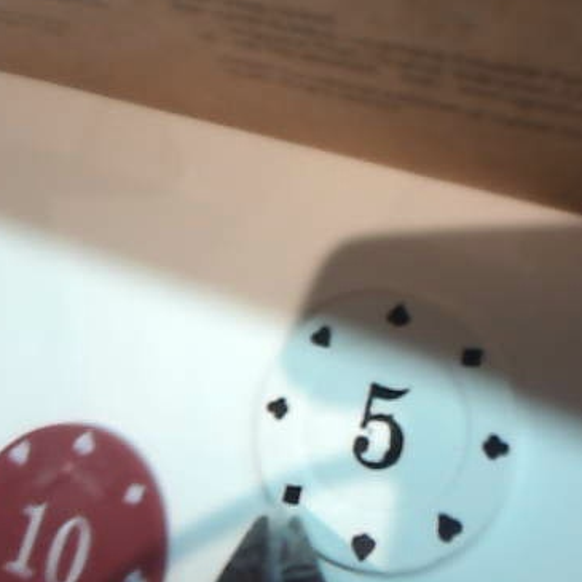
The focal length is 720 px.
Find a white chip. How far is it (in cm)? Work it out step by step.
Location: (389, 423)
Edges: (349, 567), (426, 304)
Size in pixels = √((426 − 349)² + (567 − 304)²) = 274 px
Actual size ≈ 3.9 cm
Depth = focal length × actual size / size in pixels = 720 × 3.9 / 274 = 10.2 cm
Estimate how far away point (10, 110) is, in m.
0.141
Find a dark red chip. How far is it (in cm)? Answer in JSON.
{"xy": [59, 531], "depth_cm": 11.5}
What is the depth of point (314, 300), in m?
0.114
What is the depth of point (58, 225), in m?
0.131
